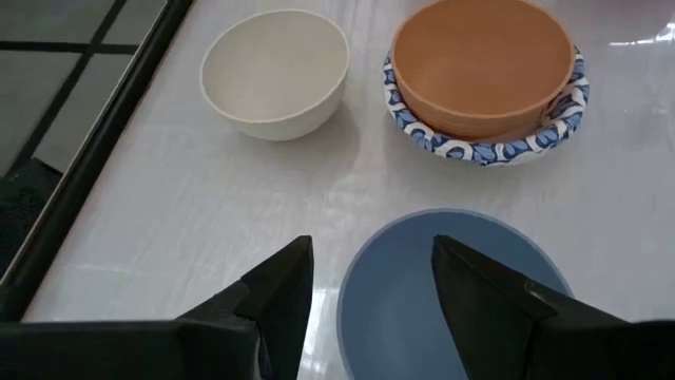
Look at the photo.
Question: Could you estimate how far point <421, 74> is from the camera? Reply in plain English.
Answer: Point <421, 74> sits about 352 millimetres away.

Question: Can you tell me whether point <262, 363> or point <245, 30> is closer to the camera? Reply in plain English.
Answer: That would be point <262, 363>.

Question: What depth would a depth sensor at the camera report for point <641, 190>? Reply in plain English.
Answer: Estimated at 307 millimetres.

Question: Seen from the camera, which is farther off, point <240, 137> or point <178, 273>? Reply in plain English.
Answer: Point <240, 137> is the farther one.

